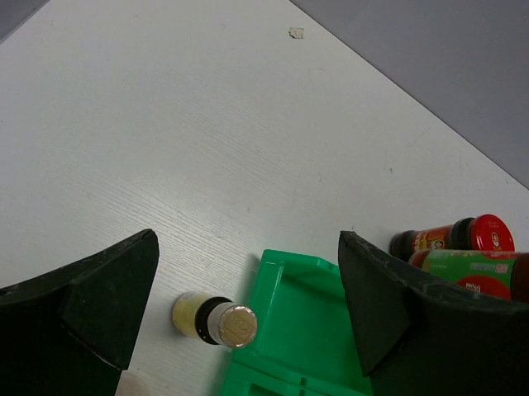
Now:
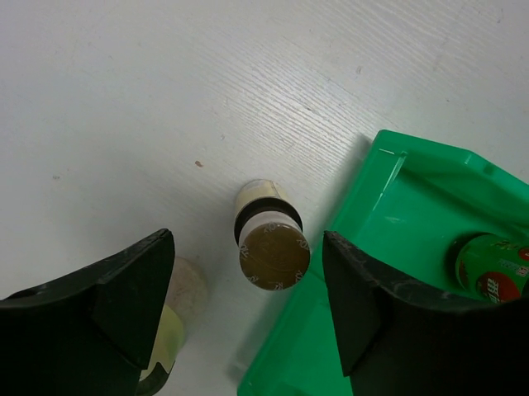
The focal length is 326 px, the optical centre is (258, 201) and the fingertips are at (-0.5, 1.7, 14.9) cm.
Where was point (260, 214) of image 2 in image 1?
[218, 306]
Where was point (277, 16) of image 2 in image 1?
[192, 177]
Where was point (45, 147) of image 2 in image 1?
out of view
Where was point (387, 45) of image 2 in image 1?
[263, 194]
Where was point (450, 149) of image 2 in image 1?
[308, 257]
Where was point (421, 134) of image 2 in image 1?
[289, 249]
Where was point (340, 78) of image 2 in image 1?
[237, 215]
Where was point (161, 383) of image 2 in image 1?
out of view
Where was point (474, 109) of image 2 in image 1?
[317, 230]
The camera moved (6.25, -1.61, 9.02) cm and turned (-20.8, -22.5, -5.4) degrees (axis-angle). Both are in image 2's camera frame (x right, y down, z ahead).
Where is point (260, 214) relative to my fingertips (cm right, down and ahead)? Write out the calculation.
Same point in image 1: (218, 306)
Lens distortion: small
Without the rotation = (218, 306) rotated by (20.8, 22.5, 5.4) degrees = (344, 186)
Disparity in x = 344 - 260 = 84 px
Pixels from centre = 344 - 258 = 86 px
Depth = (focal length * move right - pixels from centre * move ahead) / disparity = (326 * 6.25 - 86 * 9.02) / 84 = (2037.5 - 775.72) / 84 = 1261.78 / 84 = 15.0 cm
Right of the camera = (x - centre x) * depth / focal length = (260 - 258) * 15.0 / 326 = 0.1 cm
Down from the camera = (y - centre y) * depth / focal length = (214 - 201) * 15.0 / 326 = 0.6 cm
Offset = (right, down, depth) - fingertips = (0.1, 0.6, 15.0) - (-0.5, 1.7, 14.9) = (0.6, -1.1, 0.1) cm
Would closing now pinch that exact spot? maybe
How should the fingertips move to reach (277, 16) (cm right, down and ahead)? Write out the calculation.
Same point in image 1: (192, 177)
Lens distortion: small
Without the rotation = (192, 177) rotated by (20.8, 22.5, 5.4) degrees = (332, 47)
Disparity in x = 332 - 277 = 55 px
Pixels from centre = 332 - 258 = 74 px
Depth = (focal length * move right - pixels from centre * move ahead) / disparity = (326 * 6.25 - 74 * 9.02) / 55 = (2037.5 - 667.48) / 55 = 1370.02 / 55 = 24.9 cm
Right of the camera ~ 1.5 cm
Down from the camera ~ -14.3 cm
Offset = (right, down, depth) - fingertips = (1.5, -14.3, 24.9) - (-0.5, 1.7, 14.9) = (2.0, -16.0, 10.0) cm
Would closing now pinch that exact spot? no
